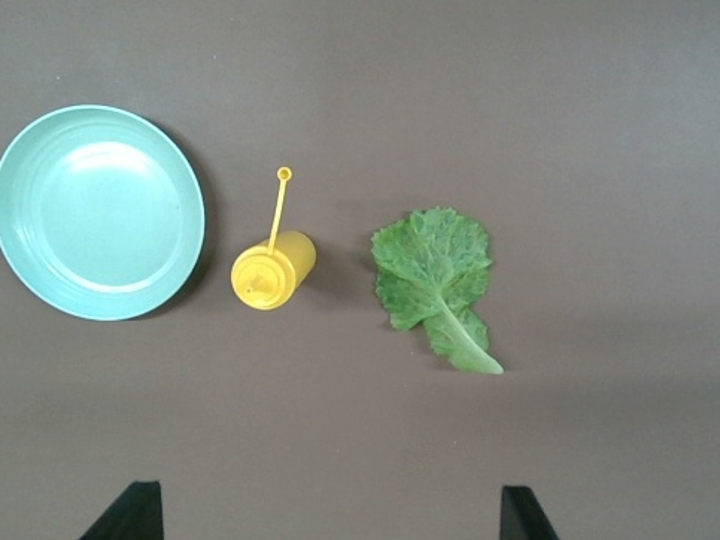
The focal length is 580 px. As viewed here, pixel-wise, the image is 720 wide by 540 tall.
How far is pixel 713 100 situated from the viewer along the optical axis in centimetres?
52.8

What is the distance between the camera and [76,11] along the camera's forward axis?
1.771 feet

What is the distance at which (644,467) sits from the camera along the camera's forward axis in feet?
1.909

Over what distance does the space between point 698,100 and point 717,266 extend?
0.159 metres

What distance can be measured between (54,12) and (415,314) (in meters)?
0.434

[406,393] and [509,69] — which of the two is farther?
[406,393]

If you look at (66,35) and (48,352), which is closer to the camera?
(66,35)

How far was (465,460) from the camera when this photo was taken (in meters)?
0.588

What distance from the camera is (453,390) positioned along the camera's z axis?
0.578 meters

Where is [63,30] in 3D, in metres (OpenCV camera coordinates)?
(-0.273, -0.221, 0.543)

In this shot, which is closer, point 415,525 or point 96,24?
point 96,24

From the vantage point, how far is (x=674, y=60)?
525 millimetres

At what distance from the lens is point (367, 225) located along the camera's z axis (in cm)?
55.8

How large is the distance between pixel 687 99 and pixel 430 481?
17.66 inches

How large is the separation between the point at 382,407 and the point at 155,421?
0.235 m

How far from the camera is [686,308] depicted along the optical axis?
0.556 metres

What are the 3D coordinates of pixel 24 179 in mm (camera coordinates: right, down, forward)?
(-314, -84, 549)

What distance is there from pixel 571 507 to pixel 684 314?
0.232m

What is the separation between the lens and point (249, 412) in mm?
590

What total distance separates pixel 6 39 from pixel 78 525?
0.494 m

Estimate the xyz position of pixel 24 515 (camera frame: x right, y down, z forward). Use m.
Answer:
(-0.361, 0.264, 0.616)
